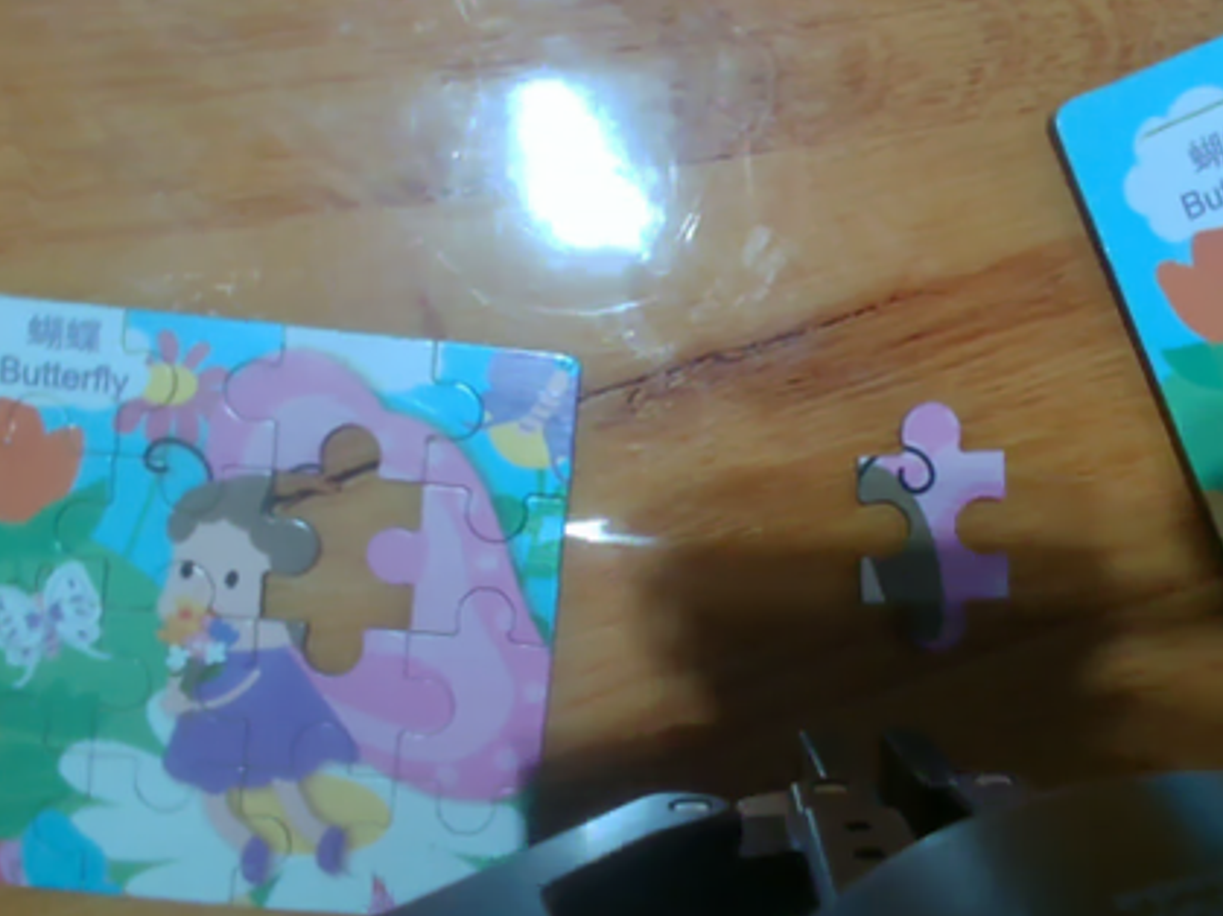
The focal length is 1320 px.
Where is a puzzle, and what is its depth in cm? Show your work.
Position in the image: (197, 771)
Edge pixels: (227, 902), (280, 327)
Apparent span = √((280 - 227)² + (902 - 327)²) = 577 px
Actual span ≈ 12.0 cm
Distance = focal length · actual span / apparent span = 1320 · 12.0 / 577 = 27.5 cm
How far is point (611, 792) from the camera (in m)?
0.279
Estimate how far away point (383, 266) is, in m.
0.270
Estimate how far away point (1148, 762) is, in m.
0.283
